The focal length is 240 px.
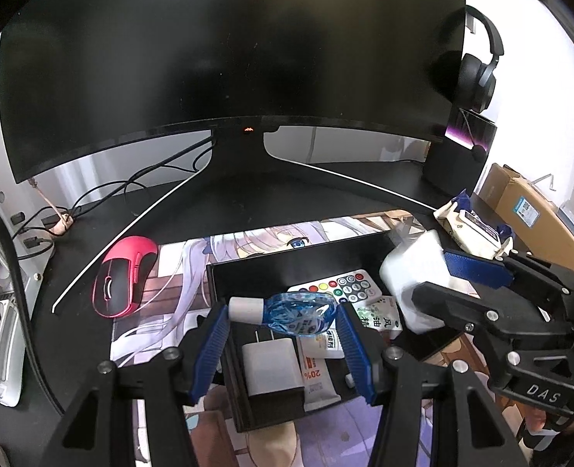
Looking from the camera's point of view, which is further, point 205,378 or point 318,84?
point 318,84

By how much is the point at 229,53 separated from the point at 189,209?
23.5 centimetres

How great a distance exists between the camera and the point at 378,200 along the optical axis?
38.6 centimetres

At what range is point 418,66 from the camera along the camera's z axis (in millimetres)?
214

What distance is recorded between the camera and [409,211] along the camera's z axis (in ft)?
1.210

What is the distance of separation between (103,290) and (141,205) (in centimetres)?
20.5

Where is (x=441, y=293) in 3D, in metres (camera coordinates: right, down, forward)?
(0.081, 0.030, 0.102)

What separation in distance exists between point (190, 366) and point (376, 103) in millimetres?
301

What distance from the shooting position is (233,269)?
0.575 ft

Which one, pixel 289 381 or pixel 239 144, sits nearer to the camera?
pixel 289 381

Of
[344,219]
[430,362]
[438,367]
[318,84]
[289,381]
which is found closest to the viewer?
[438,367]

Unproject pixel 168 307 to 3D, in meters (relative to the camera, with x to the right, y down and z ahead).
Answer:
(-0.122, 0.075, 0.213)

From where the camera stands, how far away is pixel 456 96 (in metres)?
0.236

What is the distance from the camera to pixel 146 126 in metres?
0.183

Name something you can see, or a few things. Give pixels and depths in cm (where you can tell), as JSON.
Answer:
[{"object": "white charger", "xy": [412, 275], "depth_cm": 12.1}, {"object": "black box", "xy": [224, 294]}, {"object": "blue bottle", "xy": [300, 312], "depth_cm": 11.5}]

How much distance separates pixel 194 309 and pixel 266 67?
0.246 meters

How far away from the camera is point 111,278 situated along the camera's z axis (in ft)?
0.625

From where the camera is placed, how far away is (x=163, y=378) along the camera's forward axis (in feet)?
0.192
